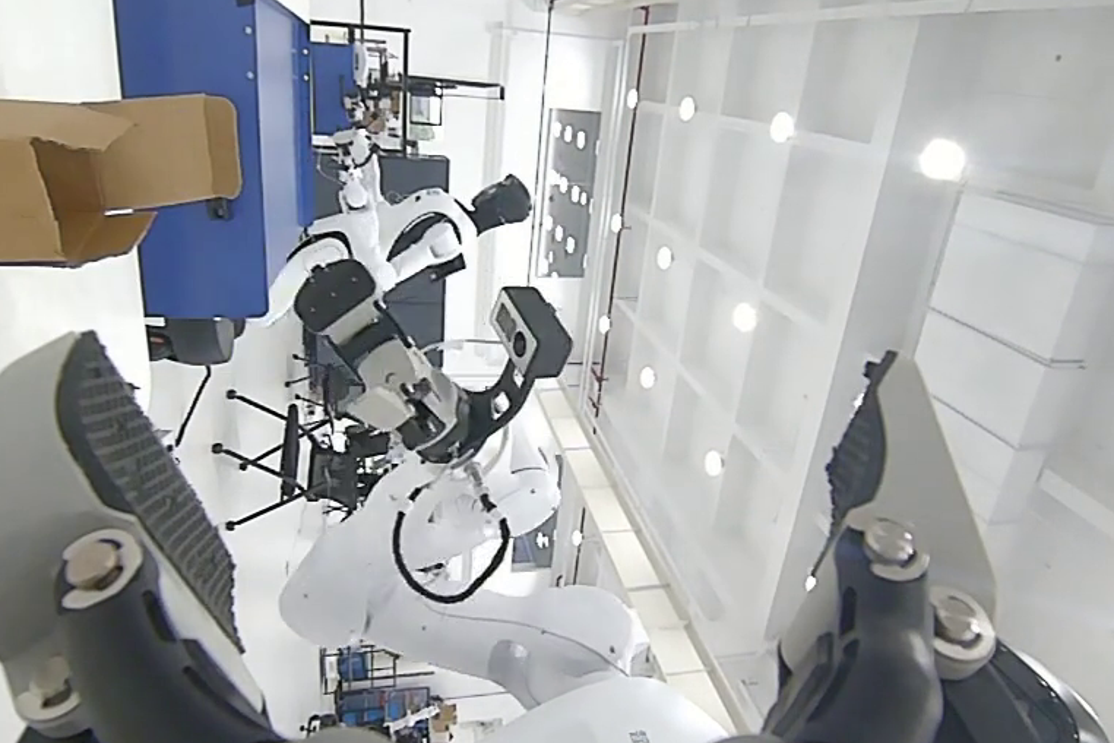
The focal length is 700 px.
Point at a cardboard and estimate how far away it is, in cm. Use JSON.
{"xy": [5, 180], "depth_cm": 40.2}
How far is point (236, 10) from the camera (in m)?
0.794
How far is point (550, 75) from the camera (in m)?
7.340
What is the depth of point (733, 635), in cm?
620.7
